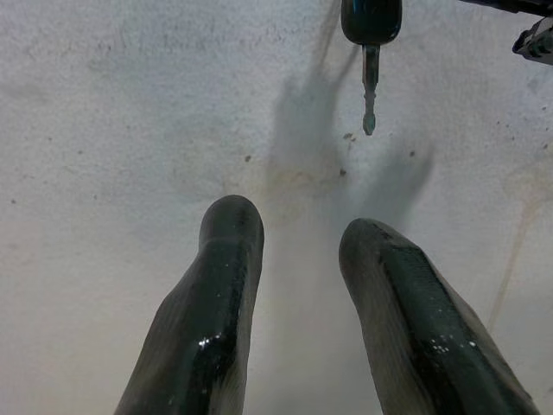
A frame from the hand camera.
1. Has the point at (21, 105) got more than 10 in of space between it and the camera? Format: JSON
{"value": false}
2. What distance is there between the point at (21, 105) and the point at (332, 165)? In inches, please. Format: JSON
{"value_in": 7.5}
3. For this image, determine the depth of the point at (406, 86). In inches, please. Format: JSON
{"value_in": 9.1}
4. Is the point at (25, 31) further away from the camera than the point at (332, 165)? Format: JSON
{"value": false}
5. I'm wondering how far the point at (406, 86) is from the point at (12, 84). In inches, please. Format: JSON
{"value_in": 9.2}
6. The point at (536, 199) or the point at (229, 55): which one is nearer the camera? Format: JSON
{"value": "point at (229, 55)"}
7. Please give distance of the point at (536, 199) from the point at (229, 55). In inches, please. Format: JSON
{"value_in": 10.8}
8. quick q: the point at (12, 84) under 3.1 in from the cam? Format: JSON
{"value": false}
